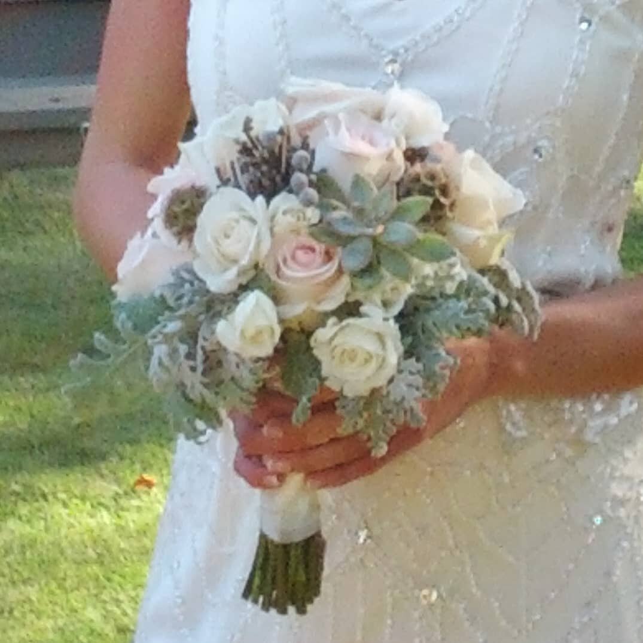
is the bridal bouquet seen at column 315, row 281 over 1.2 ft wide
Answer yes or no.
No.
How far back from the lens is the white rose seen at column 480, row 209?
4.5 ft.
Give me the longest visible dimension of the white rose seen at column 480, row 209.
0.2 ft.
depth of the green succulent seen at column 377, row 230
4.3 ft.
